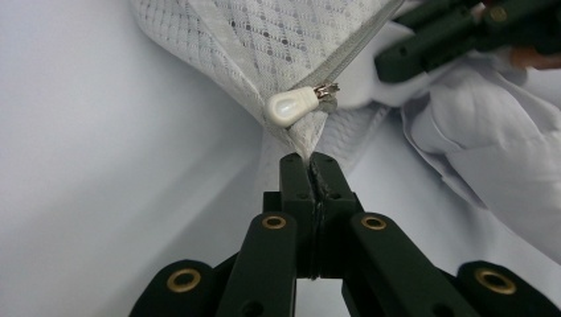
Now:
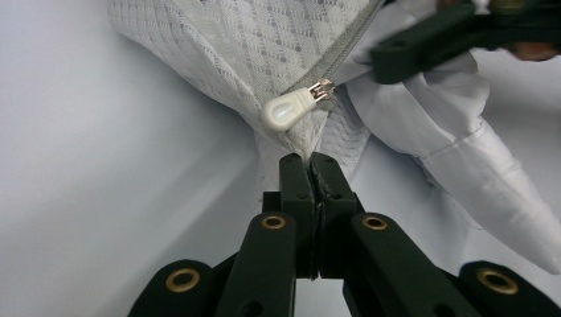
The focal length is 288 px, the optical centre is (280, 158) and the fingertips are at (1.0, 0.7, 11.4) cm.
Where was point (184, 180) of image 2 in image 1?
[184, 178]
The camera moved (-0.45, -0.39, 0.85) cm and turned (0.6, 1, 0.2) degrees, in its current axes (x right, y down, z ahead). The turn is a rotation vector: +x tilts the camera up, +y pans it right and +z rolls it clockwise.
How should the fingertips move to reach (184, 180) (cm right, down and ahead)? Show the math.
Same point in image 1: (184, 178)
Lens distortion: too large to triangulate
Depth: about 13.3 cm
Right of the camera = (x - centre x) * depth / focal length = (184 - 280) * 13.3 / 288 = -4.4 cm
Down from the camera = (y - centre y) * depth / focal length = (180 - 158) * 13.3 / 288 = 1.0 cm
From the fingertips = (right, down, depth) - fingertips = (-4.4, 1.0, 13.3) - (1.0, 0.7, 11.4) = (-5.4, 0.3, 1.9) cm
If I closed now, would that point be between the fingertips? no
